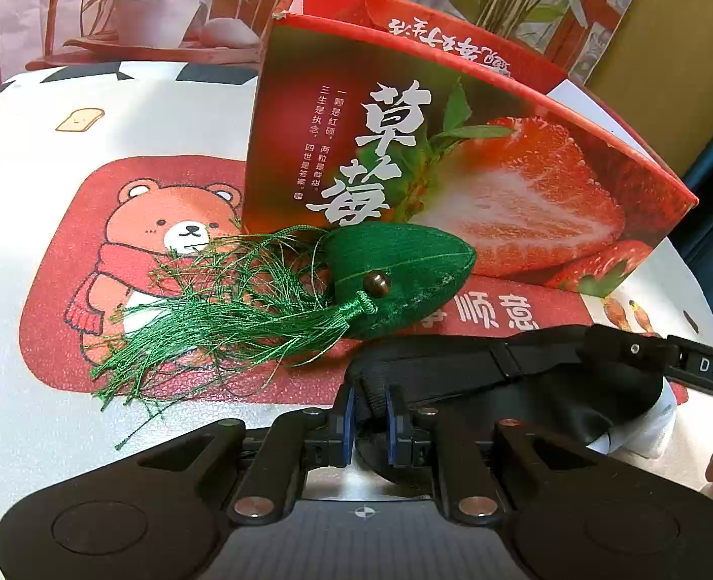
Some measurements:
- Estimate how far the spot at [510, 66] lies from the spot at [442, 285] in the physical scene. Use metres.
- Best guess: 0.308 meters.
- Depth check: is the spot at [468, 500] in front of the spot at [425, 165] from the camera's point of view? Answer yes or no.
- yes
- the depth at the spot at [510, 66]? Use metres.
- 0.324 meters.
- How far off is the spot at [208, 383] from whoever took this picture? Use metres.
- 0.154 meters or so.
